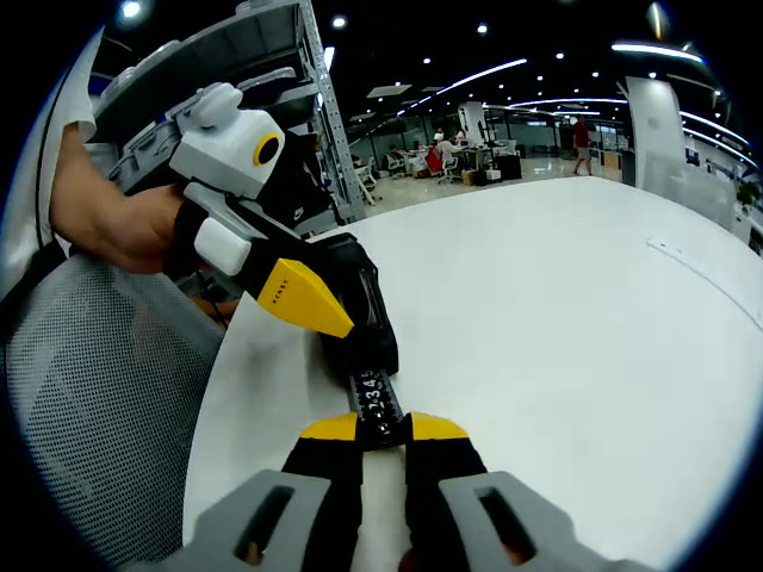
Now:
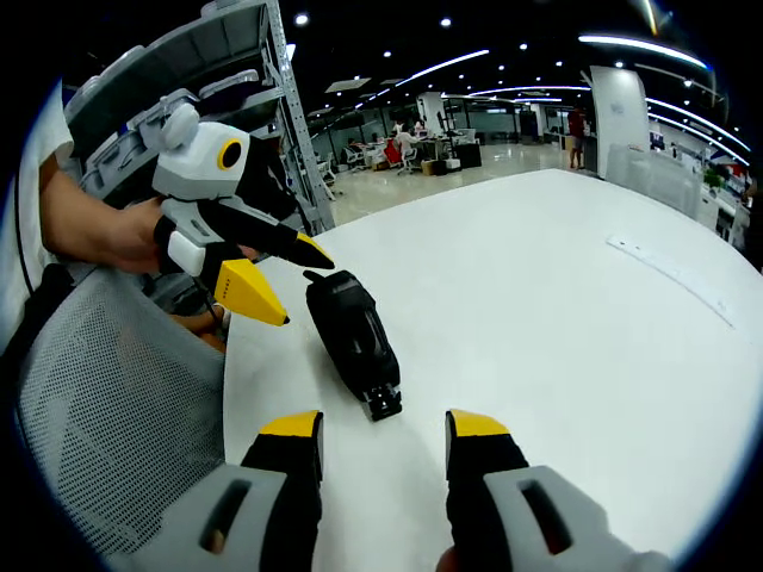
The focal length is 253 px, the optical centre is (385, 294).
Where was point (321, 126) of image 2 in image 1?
[363, 132]
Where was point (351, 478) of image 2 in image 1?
hidden
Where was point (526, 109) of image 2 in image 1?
[566, 122]
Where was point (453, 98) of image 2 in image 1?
[494, 109]
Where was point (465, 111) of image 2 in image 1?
[506, 122]
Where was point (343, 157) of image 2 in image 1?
[385, 164]
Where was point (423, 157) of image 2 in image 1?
[464, 167]
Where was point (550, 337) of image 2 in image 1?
[586, 334]
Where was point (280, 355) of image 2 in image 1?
[278, 333]
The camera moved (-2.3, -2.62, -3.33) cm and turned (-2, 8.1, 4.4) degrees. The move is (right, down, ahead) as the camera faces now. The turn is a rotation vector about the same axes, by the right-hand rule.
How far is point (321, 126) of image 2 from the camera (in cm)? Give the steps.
In image 1: (363, 132)
Lens distortion: too large to triangulate
Depth ≈ 506.5 cm
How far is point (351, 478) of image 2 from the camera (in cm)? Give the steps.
In image 1: hidden, so can't triangulate
Depth ≈ 13.9 cm
